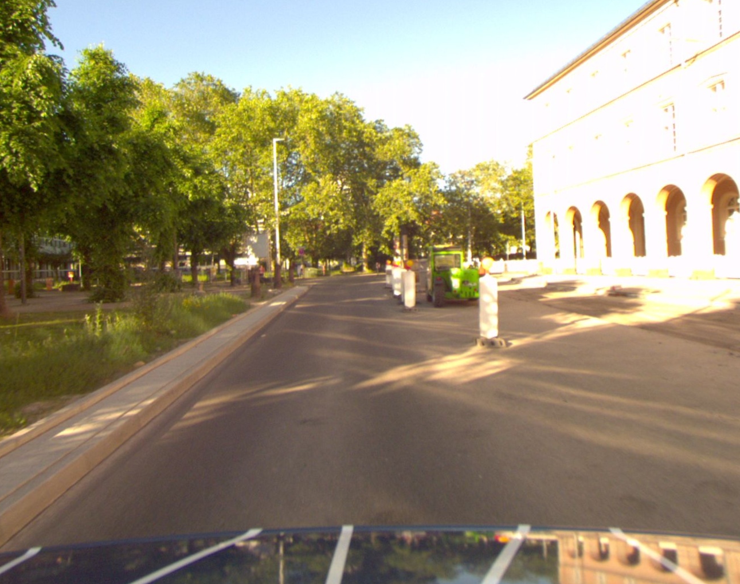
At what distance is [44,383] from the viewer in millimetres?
5837

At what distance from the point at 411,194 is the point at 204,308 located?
36.1m

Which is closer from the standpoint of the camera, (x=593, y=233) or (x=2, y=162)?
(x=2, y=162)

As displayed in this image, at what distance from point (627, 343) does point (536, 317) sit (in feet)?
14.3

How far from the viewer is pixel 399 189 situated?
47725mm

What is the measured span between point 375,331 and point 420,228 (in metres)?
48.0

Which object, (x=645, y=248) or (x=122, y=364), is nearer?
(x=122, y=364)

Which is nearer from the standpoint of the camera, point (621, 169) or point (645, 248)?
point (621, 169)

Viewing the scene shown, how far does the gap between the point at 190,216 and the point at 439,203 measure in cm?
2943

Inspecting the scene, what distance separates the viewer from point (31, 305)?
21.2 m

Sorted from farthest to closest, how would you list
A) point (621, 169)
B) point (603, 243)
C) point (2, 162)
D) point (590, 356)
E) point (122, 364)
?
point (603, 243) > point (621, 169) > point (2, 162) > point (590, 356) > point (122, 364)

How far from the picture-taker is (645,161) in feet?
89.8

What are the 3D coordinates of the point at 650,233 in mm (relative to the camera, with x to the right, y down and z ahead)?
(14376, -3092, 27389)

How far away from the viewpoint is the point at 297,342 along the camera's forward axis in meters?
10.7

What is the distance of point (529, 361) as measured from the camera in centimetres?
833

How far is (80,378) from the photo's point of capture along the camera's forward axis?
6289mm

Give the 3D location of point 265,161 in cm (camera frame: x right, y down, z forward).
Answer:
(-954, -1173, 4594)

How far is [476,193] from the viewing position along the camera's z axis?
66.9 m

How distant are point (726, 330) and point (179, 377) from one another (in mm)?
11712

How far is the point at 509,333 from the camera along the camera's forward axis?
11.3m

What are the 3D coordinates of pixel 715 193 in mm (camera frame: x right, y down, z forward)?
(15391, -4468, 23898)

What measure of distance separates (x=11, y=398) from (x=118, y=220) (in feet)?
55.3

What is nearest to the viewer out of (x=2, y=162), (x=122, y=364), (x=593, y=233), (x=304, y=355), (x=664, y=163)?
(x=122, y=364)
